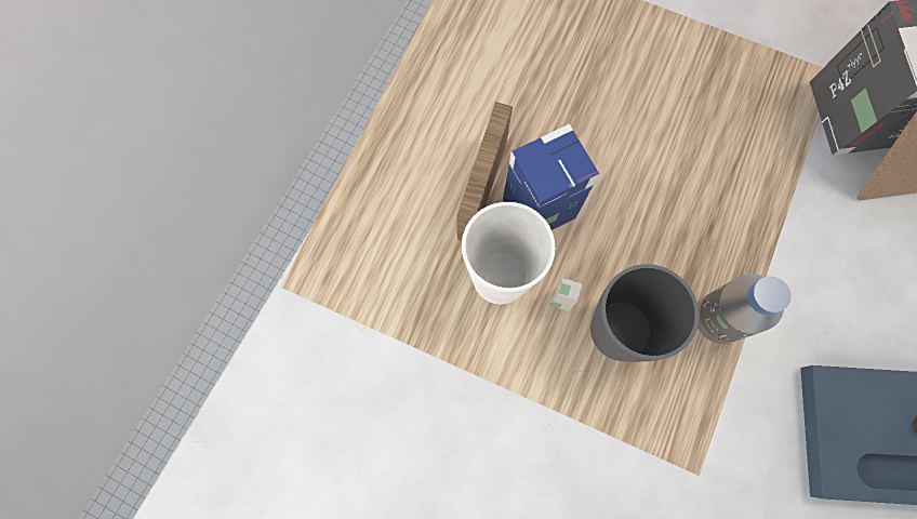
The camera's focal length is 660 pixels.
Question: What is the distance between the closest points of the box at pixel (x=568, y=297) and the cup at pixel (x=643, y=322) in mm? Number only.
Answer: 17

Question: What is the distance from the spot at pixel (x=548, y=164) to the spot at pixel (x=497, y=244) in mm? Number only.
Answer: 110

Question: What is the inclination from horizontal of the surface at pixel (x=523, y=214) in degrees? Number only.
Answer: 83

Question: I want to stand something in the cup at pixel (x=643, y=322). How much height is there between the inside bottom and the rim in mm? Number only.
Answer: 97

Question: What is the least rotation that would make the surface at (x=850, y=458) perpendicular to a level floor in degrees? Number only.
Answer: 90

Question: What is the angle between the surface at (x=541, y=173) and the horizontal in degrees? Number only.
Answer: 0

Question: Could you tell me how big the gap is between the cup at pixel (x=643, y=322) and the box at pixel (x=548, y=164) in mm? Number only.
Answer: 79

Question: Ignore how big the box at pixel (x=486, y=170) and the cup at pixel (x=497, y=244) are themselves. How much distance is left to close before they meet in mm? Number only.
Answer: 8

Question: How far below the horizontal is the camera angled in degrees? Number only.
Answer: 75

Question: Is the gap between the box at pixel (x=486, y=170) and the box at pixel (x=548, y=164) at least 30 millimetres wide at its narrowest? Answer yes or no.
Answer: no

